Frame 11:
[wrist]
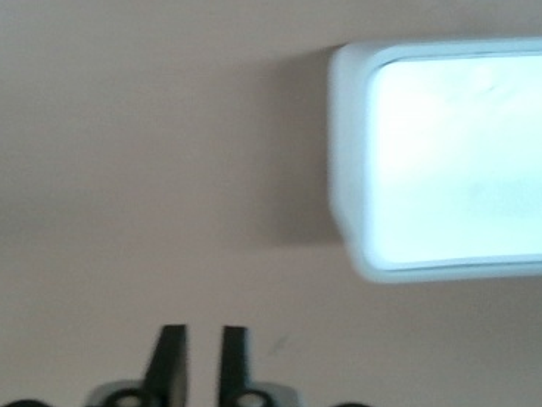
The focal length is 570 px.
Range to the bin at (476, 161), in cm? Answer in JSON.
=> {"result_cm": 34.4}
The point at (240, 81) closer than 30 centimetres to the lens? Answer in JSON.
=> {"result": false}
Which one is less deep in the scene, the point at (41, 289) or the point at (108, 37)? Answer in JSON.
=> {"result": "point at (108, 37)"}
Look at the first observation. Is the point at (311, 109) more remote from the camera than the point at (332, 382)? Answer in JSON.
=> {"result": false}
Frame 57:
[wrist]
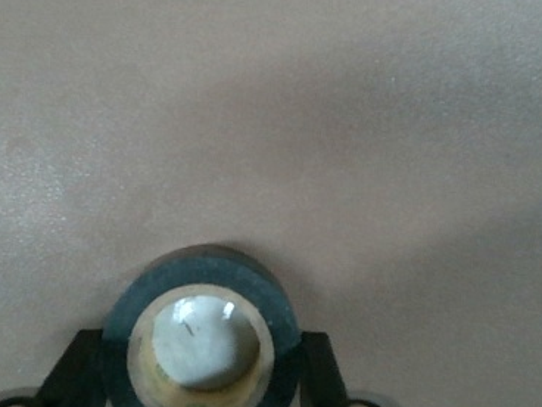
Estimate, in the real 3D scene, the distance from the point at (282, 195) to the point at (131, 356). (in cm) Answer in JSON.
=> {"result_cm": 6.0}
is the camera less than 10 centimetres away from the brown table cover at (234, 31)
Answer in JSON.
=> {"result": false}
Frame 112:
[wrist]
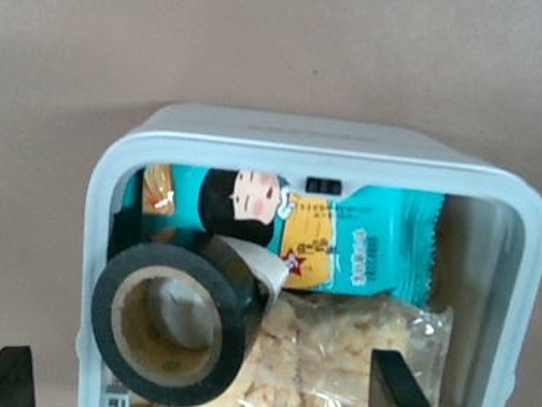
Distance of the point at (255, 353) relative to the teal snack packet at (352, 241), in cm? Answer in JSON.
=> {"result_cm": 5.3}
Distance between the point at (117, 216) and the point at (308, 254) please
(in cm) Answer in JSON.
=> {"result_cm": 6.5}
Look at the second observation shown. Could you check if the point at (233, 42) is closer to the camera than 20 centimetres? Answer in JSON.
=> {"result": true}
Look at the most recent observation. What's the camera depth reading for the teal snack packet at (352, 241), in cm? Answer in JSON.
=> {"result_cm": 19.3}
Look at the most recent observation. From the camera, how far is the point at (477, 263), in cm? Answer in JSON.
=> {"result_cm": 20.8}
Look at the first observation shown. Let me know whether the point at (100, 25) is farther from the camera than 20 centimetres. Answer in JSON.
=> {"result": true}
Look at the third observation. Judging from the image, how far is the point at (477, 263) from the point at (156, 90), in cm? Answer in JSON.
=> {"result_cm": 17.0}
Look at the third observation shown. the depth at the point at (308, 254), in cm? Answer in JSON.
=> {"result_cm": 19.5}
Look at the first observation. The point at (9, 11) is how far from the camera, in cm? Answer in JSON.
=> {"result_cm": 40.8}
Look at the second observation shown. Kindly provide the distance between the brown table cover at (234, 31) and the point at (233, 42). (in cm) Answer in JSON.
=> {"result_cm": 0.3}
